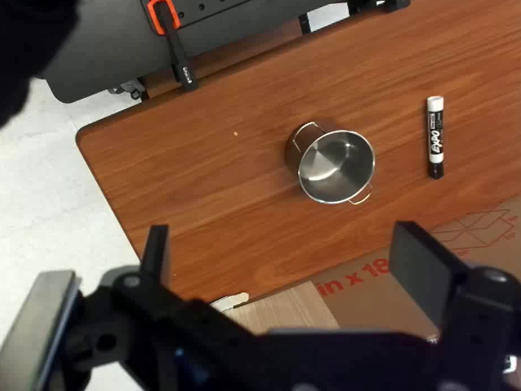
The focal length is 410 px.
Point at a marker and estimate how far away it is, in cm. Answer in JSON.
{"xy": [436, 139], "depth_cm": 58.6}
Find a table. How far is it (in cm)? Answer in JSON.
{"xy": [200, 173], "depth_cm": 54.8}
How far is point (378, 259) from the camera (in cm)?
65.0
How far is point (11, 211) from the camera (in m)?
1.363
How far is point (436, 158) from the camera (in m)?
0.600
